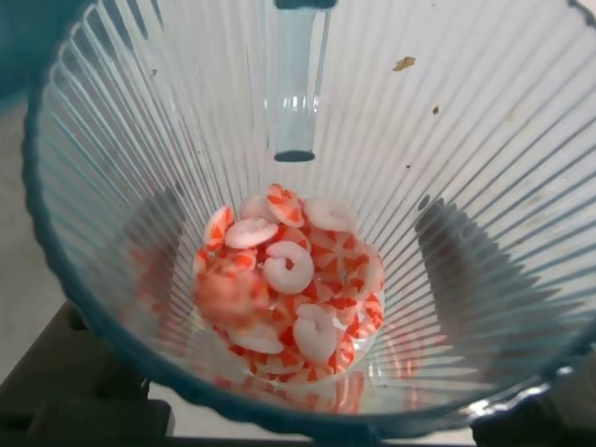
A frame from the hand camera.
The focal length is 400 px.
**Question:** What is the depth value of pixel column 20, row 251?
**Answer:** about 27.4 centimeters

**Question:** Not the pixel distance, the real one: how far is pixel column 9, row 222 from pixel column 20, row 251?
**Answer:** about 2.2 centimeters

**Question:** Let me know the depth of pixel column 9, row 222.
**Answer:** about 27.1 centimeters

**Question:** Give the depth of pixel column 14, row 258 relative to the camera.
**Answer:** about 26.9 centimeters

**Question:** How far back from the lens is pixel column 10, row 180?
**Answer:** about 27.8 centimeters

